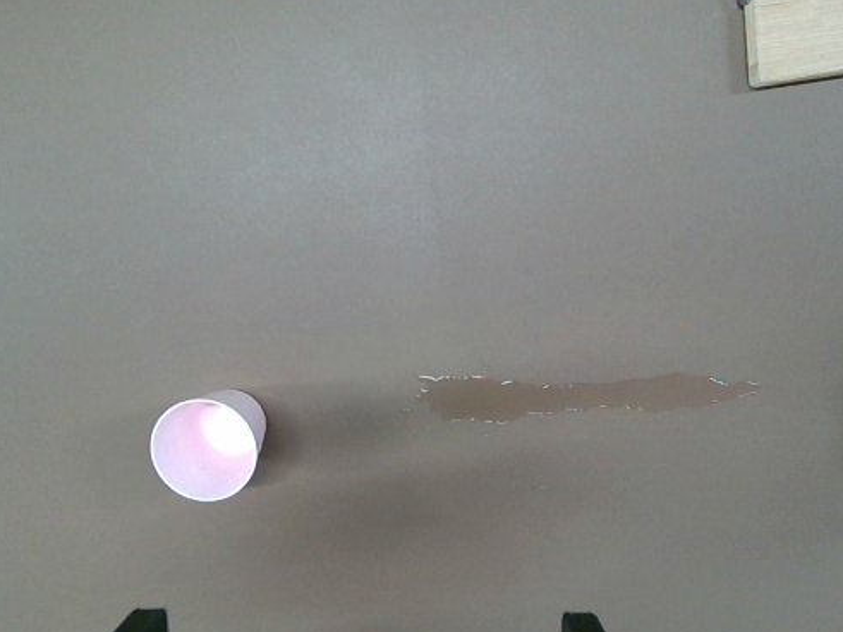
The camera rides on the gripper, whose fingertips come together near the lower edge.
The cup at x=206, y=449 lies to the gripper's left.
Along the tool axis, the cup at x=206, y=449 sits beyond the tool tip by 0.374 m.
